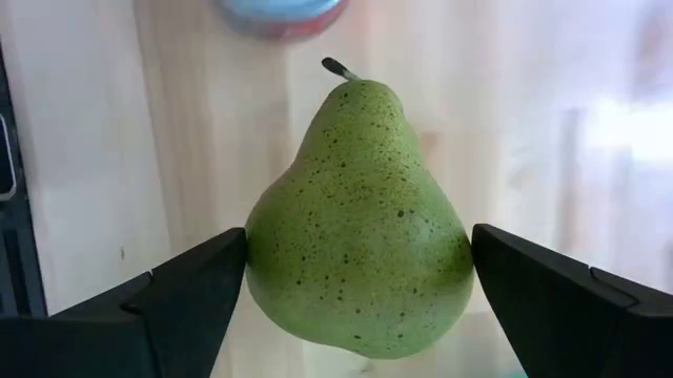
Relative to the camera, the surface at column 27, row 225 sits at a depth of 182 millimeters.
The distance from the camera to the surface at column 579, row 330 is 67 millimeters.
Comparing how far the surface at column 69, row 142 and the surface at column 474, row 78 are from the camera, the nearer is the surface at column 69, row 142.
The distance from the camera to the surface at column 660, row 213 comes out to 241 millimeters.
